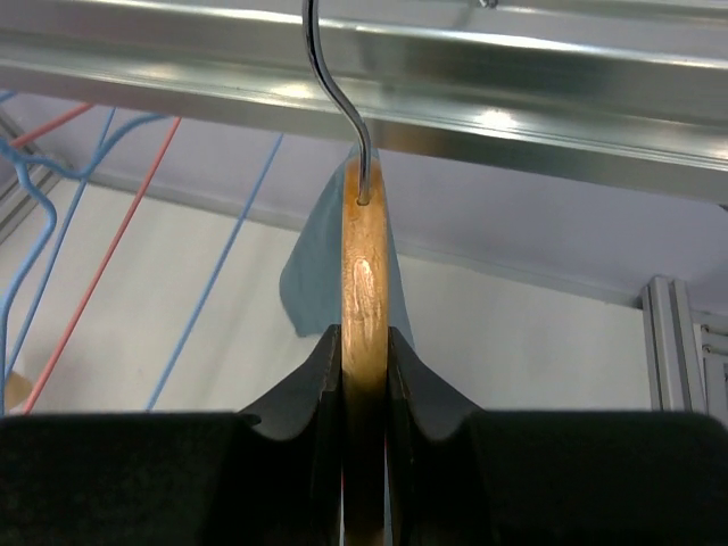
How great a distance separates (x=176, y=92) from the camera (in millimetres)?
109

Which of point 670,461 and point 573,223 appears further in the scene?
point 573,223

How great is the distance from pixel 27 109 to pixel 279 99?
0.826 meters

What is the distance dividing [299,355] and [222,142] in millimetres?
315

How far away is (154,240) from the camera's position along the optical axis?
705 mm

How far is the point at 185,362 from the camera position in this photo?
0.594 meters

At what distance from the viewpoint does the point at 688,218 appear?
0.493 m

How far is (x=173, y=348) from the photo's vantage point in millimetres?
605

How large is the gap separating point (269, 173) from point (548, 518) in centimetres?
66.0

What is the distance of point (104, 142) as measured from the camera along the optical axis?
702 millimetres

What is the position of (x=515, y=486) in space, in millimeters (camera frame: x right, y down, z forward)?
(10, 14, 30)

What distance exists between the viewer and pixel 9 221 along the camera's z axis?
2.365ft

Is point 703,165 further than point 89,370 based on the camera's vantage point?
No

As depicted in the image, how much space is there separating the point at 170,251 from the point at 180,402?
0.245m

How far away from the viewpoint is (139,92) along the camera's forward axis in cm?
11.3

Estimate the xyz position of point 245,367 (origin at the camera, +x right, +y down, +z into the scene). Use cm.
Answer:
(-16.3, 11.9, 58.6)

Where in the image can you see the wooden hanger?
[364, 267]

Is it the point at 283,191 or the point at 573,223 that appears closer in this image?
the point at 573,223
